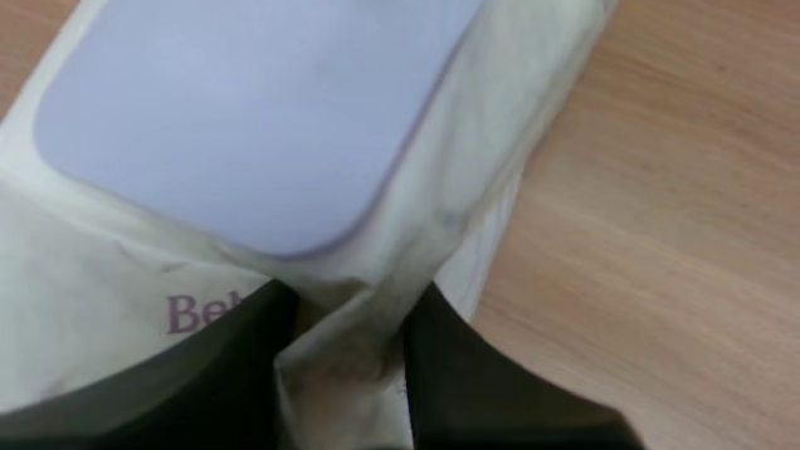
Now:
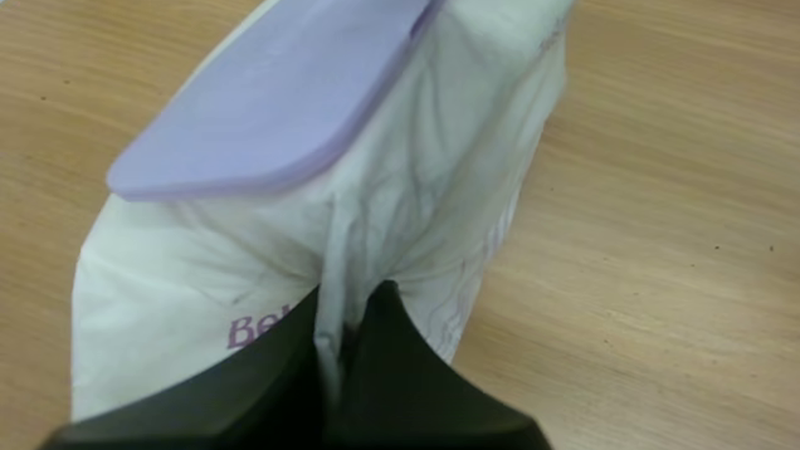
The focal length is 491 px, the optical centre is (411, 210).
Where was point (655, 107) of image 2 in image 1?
out of view
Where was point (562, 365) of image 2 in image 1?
out of view
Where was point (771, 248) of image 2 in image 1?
out of view
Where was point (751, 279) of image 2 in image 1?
out of view
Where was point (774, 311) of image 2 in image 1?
out of view
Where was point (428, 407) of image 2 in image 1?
on the gripper
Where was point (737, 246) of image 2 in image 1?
out of view
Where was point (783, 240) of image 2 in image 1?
out of view
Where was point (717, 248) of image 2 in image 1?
out of view
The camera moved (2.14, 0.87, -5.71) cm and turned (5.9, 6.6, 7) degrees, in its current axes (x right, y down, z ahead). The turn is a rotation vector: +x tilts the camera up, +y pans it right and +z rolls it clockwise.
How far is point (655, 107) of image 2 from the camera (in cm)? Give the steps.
Same point in image 1: out of view, so can't triangulate
Depth ~ 24.7 cm
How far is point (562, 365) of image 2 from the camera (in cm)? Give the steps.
Same point in image 1: out of view, so can't triangulate
Depth ~ 18.6 cm
